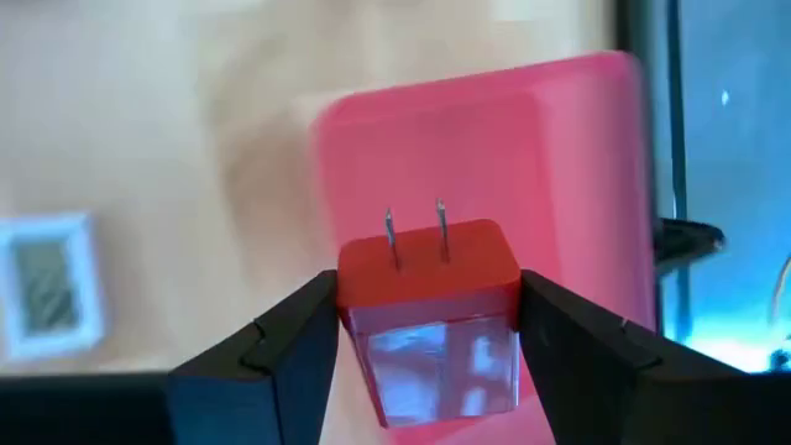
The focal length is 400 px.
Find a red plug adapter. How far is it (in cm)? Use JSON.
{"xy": [427, 278], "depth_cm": 9.5}
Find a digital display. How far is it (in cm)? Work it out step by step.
Location: (40, 254)
Edges: (38, 239), (53, 331)
Size in the image = √((53 − 38)² + (331 − 239)²) = 93 px
Physical size ≈ 4.4 cm
Depth = focal length × physical size ÷ size in the image = 400 × 4.4 ÷ 93 = 18.9 cm
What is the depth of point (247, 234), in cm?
22.7
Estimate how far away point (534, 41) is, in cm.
27.5
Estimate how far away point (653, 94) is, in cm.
29.6
